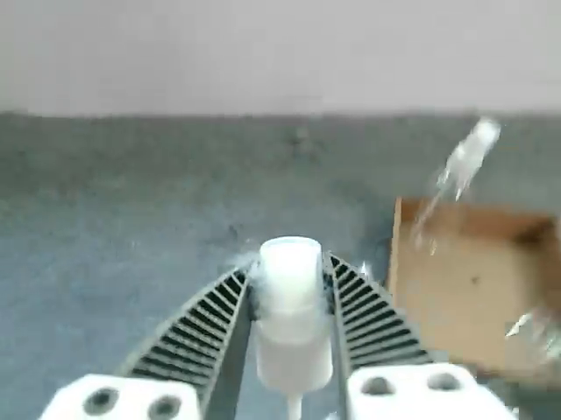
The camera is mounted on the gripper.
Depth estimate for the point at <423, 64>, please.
48.8cm
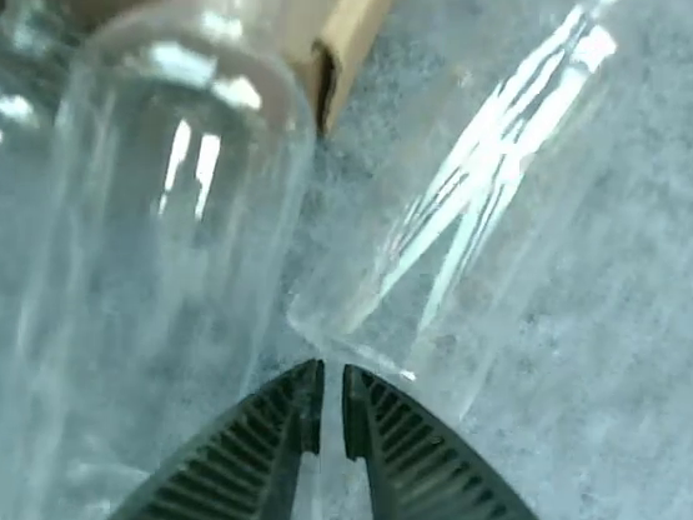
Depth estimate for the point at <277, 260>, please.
13.8cm
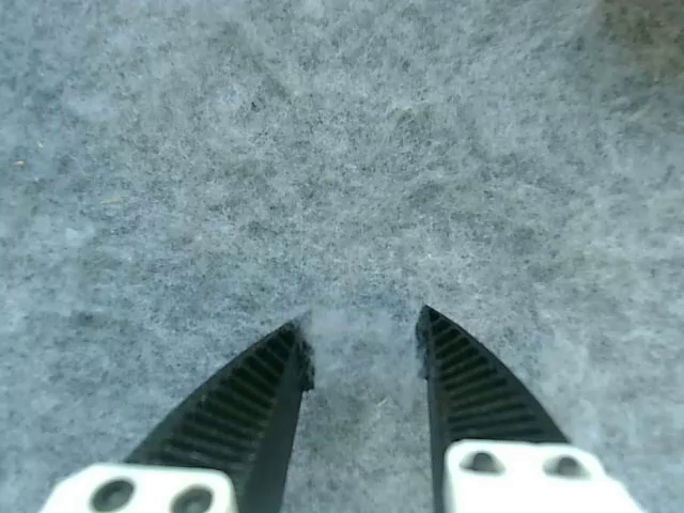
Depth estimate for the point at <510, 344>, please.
12.9cm
